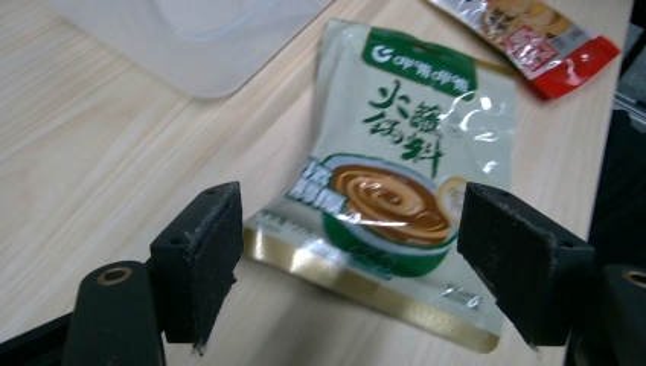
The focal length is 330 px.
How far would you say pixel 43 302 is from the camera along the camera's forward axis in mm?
131

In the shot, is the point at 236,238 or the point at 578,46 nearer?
the point at 236,238

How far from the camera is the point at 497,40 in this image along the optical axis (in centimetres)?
22.4

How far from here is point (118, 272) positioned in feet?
0.22

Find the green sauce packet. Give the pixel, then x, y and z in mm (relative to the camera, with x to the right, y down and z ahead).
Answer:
(389, 183), at (31, 0, 157)

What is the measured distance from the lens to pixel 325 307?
14.3cm

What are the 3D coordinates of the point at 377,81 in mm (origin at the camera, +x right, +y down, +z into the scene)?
(32, -60, 194)

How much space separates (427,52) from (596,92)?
0.410 ft

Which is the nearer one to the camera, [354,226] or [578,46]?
[354,226]

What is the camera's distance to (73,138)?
0.17 m

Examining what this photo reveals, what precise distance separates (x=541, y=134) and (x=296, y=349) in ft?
0.62

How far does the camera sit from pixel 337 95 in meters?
0.17

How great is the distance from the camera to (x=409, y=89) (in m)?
0.20

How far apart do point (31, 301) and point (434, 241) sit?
16.9cm

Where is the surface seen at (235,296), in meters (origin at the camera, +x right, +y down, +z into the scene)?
(-0.037, 0.048, 0.141)

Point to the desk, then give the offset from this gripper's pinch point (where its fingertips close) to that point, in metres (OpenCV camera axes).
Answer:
(98,145), offset (-0.122, -0.026, 0.051)

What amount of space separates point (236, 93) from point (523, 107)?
7.07 inches

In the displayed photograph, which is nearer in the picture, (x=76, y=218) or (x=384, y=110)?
(x=76, y=218)

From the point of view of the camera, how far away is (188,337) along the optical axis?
0.07 m
